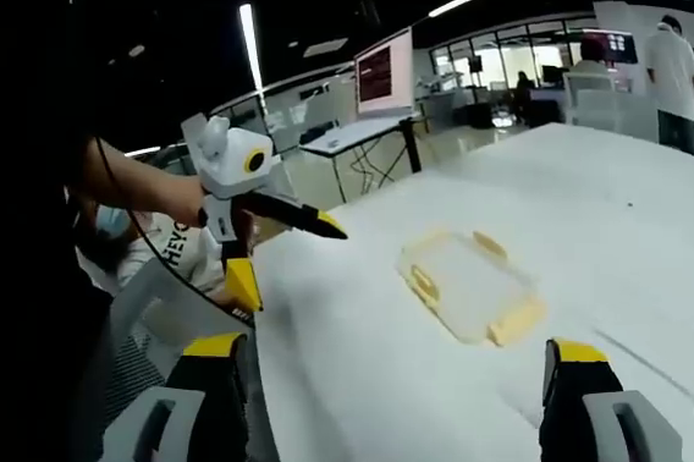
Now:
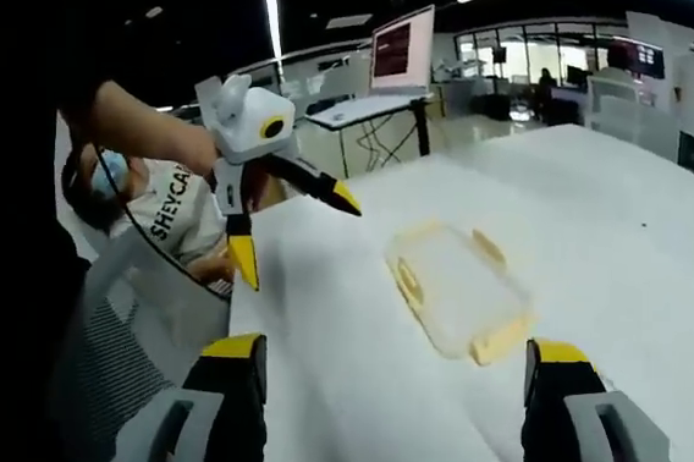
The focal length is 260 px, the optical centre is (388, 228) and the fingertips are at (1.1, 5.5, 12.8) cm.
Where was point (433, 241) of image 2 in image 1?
[441, 247]
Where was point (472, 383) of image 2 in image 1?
[493, 362]
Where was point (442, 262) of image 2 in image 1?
[450, 263]
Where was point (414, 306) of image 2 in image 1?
[431, 303]
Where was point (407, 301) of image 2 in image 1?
[423, 300]
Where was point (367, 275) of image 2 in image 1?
[382, 285]
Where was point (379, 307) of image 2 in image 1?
[398, 310]
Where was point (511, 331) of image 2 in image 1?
[522, 315]
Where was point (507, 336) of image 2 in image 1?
[519, 318]
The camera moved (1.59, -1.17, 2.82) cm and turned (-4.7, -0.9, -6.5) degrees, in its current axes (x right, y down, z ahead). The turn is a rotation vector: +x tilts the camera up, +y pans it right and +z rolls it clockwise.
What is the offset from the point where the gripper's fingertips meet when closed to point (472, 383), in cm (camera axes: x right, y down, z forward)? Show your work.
Same point in image 1: (493, 362)
Lens distortion: noticeable, but triangulation still works here
Without the rotation = (493, 362) rotated by (4.7, 0.9, 6.5) degrees = (479, 347)
Parallax in y = 347 - 383 = -36 px
Pixels from centre = 347 - 228 = 119 px
Depth = (focal length * move down - pixels from centre * move ahead) / parallax = (260 * (-1.17) - 119 * 2.82) / (-36) = (-304.2 - 335.58) / (-36) = -639.78 / (-36) = 17.8 cm
Right of the camera ≈ 6.9 cm
Down from the camera ≈ 12.7 cm
Offset = (right, down, depth) - fingertips = (6.9, 12.7, 17.8) - (1.1, 5.5, 12.8) = (5.8, 7.2, 5.0) cm
Would the fingertips close on that exact spot? no
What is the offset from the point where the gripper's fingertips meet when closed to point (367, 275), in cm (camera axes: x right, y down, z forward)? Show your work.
Same point in image 1: (382, 285)
Lens distortion: small
Without the rotation = (382, 285) rotated by (4.7, 0.9, 6.5) degrees = (381, 262)
Parallax in x = 381 - 367 = 14 px
Pixels from centre = 381 - 388 = -7 px
Depth = (focal length * move right - pixels from centre * move ahead) / parallax = (260 * 1.59 - (-7) * 2.82) / 14 = (413.4 - (-19.74)) / 14 = 433.14 / 14 = 30.9 cm
Right of the camera = (x - centre x) * depth / focal length = (367 - 388) * 30.9 / 260 = -2.5 cm
Down from the camera = (y - centre y) * depth / focal length = (275 - 228) * 30.9 / 260 = 5.6 cm
Offset = (right, down, depth) - fingertips = (-2.5, 5.6, 30.9) - (1.1, 5.5, 12.8) = (-3.6, 0.1, 18.1) cm
Would the fingertips close on that exact spot? no
